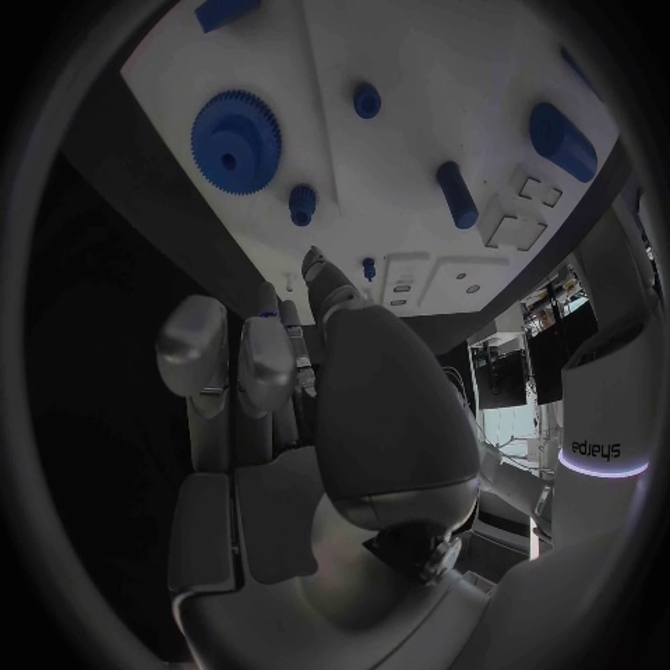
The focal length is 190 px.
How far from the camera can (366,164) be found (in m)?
0.103

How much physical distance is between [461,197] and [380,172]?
5.5cm

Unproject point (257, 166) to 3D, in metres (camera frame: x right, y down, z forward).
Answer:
(-0.046, -0.086, 0.097)

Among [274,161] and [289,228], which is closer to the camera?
[274,161]

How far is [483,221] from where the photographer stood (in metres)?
0.137

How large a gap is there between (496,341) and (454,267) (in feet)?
5.684

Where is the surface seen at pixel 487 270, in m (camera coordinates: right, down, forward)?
(0.211, -0.069, 0.194)

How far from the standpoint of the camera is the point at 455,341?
51.8 cm

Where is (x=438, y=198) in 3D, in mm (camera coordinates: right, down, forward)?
(85, -84, 118)

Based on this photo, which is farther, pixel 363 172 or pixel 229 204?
pixel 229 204

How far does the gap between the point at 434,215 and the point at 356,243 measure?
0.082 m

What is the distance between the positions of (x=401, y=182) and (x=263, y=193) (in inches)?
4.21

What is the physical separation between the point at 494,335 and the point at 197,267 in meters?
1.792

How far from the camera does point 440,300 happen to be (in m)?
0.279

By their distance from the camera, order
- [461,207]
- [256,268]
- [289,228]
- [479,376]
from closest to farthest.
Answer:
1. [461,207]
2. [289,228]
3. [256,268]
4. [479,376]

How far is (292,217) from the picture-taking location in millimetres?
130

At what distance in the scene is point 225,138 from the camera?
0.247 feet

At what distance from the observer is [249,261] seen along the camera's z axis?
205 millimetres

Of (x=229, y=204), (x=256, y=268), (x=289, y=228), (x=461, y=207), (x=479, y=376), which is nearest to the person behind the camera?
(x=461, y=207)

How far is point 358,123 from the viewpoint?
0.264ft

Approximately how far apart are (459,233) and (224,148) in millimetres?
215

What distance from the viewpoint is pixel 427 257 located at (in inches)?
7.60

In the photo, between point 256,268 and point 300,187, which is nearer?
point 300,187
